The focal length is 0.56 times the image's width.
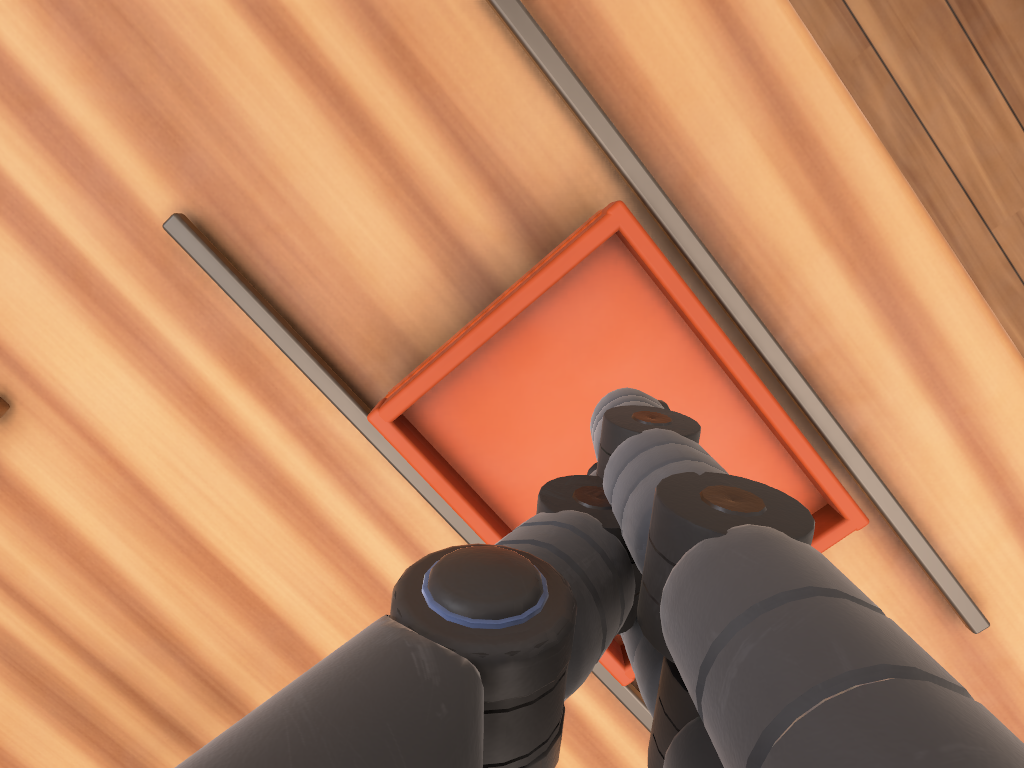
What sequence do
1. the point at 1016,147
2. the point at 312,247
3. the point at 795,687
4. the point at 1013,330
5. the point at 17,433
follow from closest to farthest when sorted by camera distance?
the point at 795,687
the point at 312,247
the point at 17,433
the point at 1016,147
the point at 1013,330

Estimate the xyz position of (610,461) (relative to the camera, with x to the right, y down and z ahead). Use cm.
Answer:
(2.0, 1.6, 12.1)

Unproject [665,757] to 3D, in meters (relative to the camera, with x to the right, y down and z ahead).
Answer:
(0.024, 0.058, 0.092)

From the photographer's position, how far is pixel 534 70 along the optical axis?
0.254 m

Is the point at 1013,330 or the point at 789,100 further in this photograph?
the point at 1013,330

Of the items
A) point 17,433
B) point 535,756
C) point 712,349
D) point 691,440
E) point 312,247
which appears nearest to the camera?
point 535,756

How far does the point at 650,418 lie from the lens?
130mm

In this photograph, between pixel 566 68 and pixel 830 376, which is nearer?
pixel 566 68

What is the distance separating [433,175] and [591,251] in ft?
0.284

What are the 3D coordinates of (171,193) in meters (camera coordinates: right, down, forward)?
(-0.157, -0.088, 0.270)

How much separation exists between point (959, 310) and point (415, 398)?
10.11 inches

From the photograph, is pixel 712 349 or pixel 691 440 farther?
pixel 712 349

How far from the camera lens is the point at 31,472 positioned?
308 mm

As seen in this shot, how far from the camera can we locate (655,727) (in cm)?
10.2

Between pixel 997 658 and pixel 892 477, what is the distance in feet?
0.432

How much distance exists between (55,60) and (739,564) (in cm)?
33.5

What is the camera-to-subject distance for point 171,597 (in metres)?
0.326

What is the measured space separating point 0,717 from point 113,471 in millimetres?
185

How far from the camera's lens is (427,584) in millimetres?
84

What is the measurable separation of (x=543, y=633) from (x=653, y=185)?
0.220 m

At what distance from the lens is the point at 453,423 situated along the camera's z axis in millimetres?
267

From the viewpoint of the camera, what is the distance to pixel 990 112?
102.7cm

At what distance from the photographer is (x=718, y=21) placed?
0.248 meters
